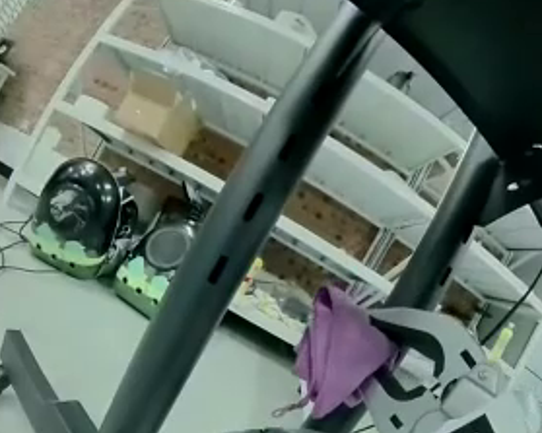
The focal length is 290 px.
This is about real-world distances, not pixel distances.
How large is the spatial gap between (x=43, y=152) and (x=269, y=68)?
1732 mm

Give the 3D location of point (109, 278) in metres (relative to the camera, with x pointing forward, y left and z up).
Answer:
(1.106, 0.674, -0.236)

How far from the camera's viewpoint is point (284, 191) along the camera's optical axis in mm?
216

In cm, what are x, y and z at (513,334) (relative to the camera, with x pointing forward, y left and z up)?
(149.6, -159.6, -67.6)

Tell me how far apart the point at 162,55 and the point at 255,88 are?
0.817 meters

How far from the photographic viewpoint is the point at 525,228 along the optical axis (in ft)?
5.183

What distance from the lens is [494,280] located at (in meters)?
1.480

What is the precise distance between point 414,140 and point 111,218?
5.236ft

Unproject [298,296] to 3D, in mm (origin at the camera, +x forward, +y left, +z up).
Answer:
(1832, -179, -506)

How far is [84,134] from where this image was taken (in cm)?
197.6

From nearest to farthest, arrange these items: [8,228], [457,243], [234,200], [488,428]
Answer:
[488,428] → [234,200] → [457,243] → [8,228]

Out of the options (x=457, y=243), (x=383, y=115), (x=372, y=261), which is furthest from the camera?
(x=372, y=261)

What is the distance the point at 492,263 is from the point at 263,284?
1.267 meters

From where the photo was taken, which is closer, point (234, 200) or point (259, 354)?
point (234, 200)

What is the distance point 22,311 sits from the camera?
21.71 inches

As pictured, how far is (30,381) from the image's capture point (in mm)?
261

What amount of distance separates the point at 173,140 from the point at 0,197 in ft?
3.533

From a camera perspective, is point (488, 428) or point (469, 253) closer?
point (488, 428)

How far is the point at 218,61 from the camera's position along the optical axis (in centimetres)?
203.1

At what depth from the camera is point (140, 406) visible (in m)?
0.184

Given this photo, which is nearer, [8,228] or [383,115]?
[8,228]

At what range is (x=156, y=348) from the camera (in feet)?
0.628

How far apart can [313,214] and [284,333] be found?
945 mm
